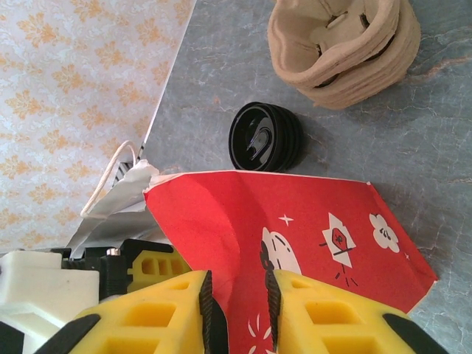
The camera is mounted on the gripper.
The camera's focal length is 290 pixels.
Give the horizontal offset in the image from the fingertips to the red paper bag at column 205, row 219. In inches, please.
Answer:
Close to 0.6 inches left.
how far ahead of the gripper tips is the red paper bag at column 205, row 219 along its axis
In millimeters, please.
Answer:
30 millimeters from the fingertips.
